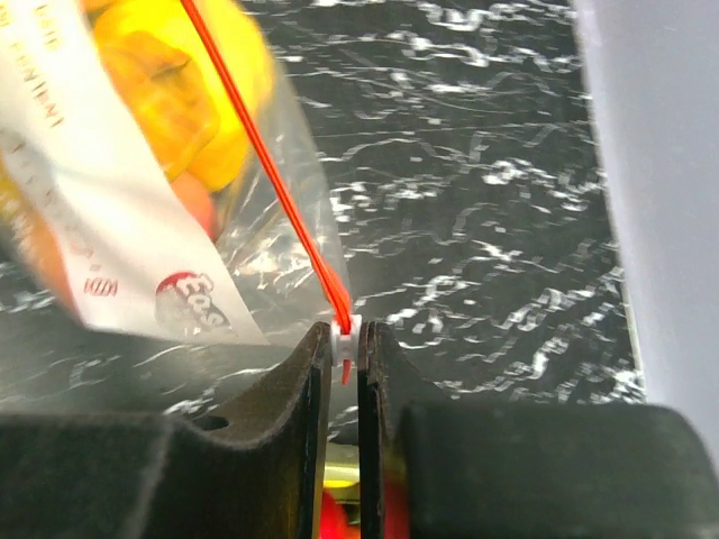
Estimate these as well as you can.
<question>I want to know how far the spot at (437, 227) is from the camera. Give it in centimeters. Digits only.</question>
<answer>48.9</answer>
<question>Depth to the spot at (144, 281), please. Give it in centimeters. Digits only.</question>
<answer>13.6</answer>
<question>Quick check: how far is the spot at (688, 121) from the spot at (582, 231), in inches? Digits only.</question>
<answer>6.6</answer>
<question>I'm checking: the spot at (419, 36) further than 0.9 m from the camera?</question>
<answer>no</answer>
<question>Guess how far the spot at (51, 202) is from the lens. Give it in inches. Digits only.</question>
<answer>5.1</answer>
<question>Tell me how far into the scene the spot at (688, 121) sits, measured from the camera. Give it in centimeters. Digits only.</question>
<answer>54.5</answer>
